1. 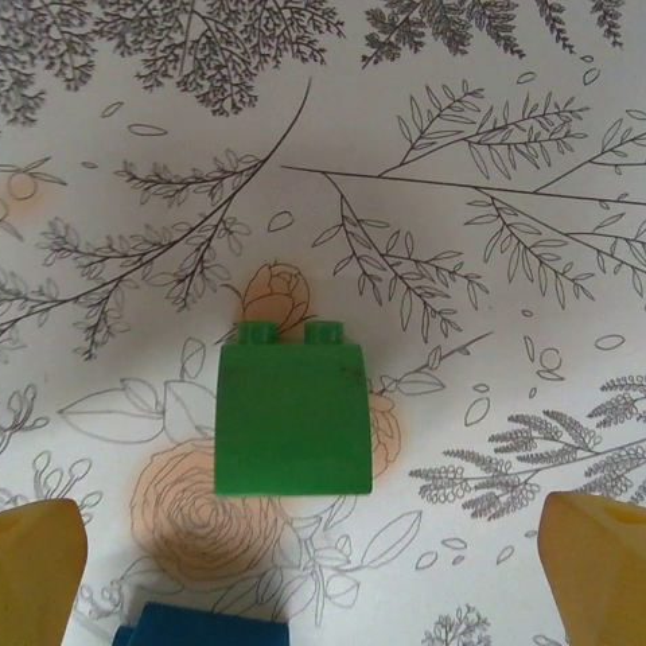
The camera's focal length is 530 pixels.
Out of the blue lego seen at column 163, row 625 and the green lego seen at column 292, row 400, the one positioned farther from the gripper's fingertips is the blue lego.
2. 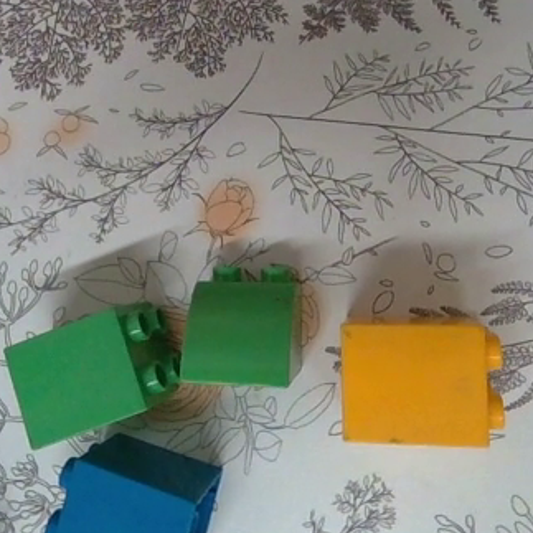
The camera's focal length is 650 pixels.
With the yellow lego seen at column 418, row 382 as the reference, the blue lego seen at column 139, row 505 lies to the left in the picture.
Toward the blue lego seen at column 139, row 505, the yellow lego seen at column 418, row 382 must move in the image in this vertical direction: down.
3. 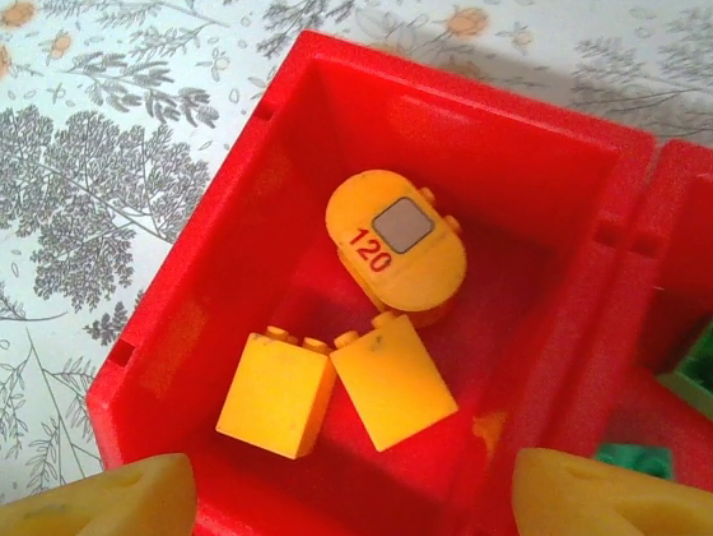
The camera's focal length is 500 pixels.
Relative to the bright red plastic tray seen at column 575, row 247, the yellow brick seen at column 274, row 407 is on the left in the image.
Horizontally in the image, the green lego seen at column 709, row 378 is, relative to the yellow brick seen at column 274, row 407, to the right.
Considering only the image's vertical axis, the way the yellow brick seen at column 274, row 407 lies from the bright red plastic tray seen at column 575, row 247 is down.
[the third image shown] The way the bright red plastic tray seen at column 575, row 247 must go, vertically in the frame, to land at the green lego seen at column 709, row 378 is down.
